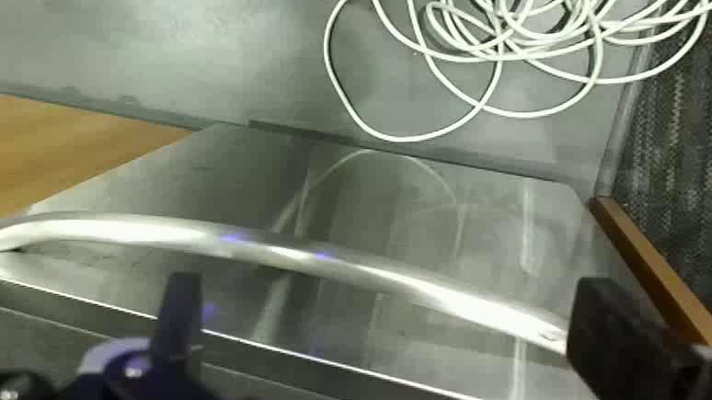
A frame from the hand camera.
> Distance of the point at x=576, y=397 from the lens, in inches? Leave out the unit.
17.6
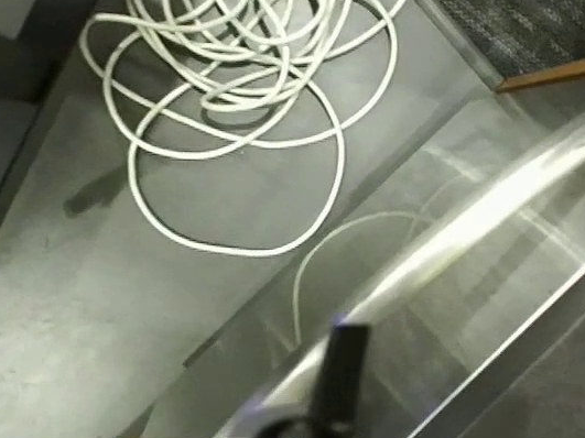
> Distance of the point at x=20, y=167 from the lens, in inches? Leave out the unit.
45.3
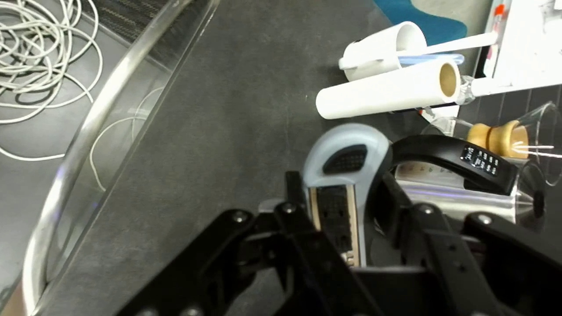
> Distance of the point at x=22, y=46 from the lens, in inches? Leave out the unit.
37.9
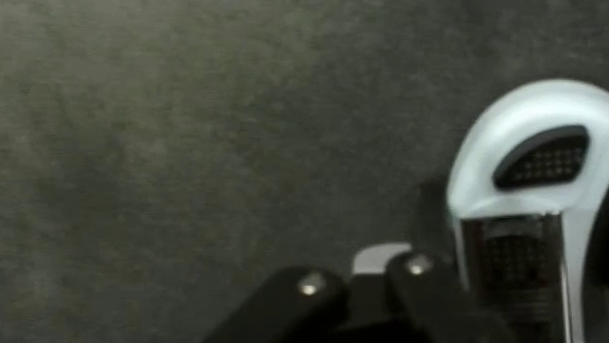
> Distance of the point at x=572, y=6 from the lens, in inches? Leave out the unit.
5.8
